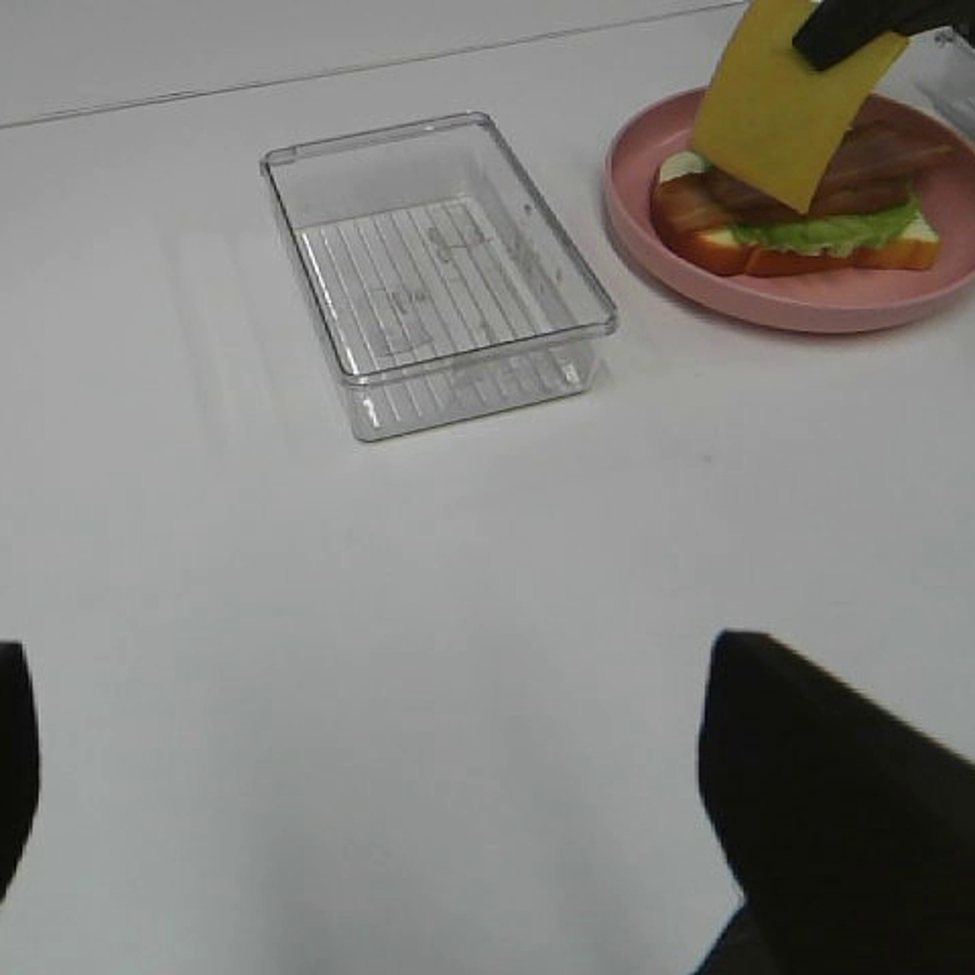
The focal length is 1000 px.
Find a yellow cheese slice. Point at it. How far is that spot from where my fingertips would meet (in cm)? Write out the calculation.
Where the fingertips would meet: pixel (365, 706), depth ≈ 12.1 cm
Yellow cheese slice: pixel (772, 120), depth ≈ 49.7 cm
Ahead = object depth − fingertip depth = 49.7 − 12.1 = 37.6 cm
Right of the fingertips ≈ 20.0 cm
Down from the fingertips ≈ -19.0 cm
Straight-line distance = √(ahead² + right² + down²) = √(37.6² + 20.0² + (-19.0)²) = 46.6 cm
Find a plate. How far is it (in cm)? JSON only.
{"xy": [963, 198], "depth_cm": 55.6}
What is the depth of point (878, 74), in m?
0.454
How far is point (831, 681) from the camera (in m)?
0.104
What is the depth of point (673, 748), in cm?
37.3
